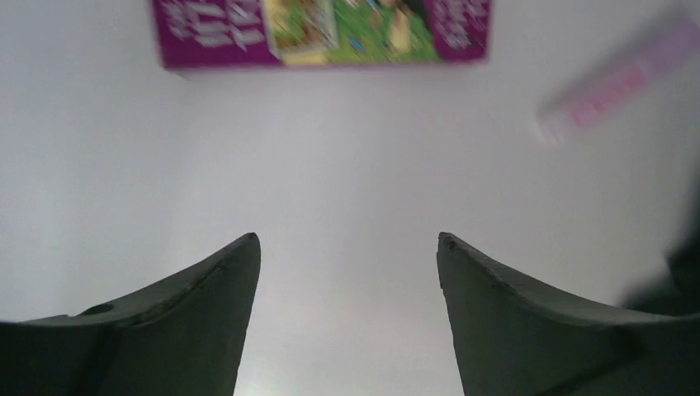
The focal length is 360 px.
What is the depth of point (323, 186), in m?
0.251
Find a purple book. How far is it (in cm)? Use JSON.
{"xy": [217, 33], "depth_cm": 20.4}
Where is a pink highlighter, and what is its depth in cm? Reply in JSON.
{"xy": [584, 106], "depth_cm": 26.1}
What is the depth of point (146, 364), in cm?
6.7
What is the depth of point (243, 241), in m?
0.132
